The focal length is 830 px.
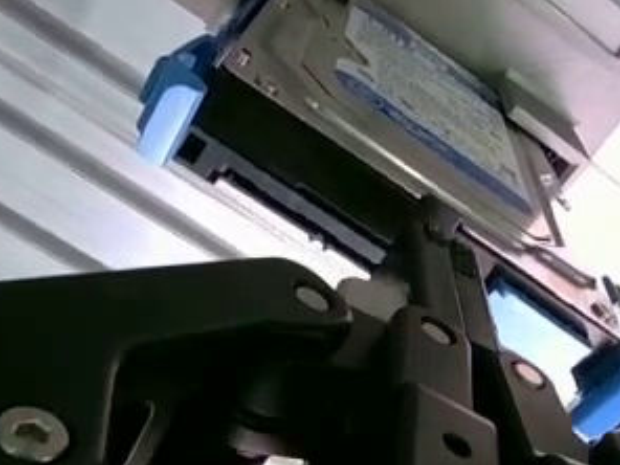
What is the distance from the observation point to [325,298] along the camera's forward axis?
0.118 meters

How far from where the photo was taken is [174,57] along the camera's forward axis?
158 mm

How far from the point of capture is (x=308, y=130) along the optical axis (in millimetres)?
160

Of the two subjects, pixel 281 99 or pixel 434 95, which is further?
pixel 434 95

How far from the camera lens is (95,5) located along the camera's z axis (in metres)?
0.310

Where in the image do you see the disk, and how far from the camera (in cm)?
(403, 91), 21.4 cm

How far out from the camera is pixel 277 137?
0.529 ft

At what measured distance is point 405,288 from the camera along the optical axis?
14.3 centimetres

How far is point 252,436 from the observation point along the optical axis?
10.7cm

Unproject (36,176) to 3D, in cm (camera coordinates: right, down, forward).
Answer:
(-10.8, -2.1, 34.1)

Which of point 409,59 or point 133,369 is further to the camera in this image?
point 409,59

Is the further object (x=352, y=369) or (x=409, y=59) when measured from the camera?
(x=409, y=59)

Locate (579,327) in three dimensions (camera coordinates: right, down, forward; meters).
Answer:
(0.057, 0.020, 0.170)

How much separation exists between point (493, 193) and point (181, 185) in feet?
0.570

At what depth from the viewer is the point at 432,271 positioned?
0.147 metres

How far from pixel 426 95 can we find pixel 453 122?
0.50 inches

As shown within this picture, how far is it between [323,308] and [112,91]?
0.756 feet

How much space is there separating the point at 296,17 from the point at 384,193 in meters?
0.066
